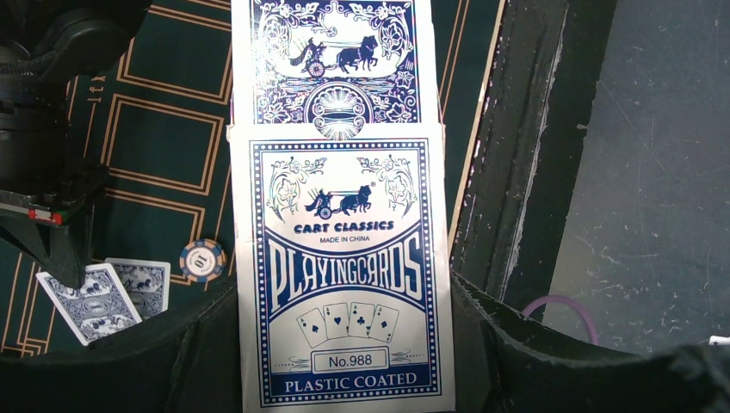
distance from camera to the surface at x=100, y=24 (millimeters): 197
the surface at x=689, y=290 depth estimate (millimeters): 399
further back: the surface at x=79, y=159 or the card box at x=344, y=275: surface at x=79, y=159
the surface at x=562, y=182 z-depth (millimeters): 386
the surface at x=501, y=199 camera depth (millimeters): 385
the surface at x=654, y=228 depth (millimeters): 394
lens-to-surface at x=113, y=114 distance (millimeters): 356
direct distance the card box at x=344, y=275–the surface at x=562, y=182 (millimeters): 350
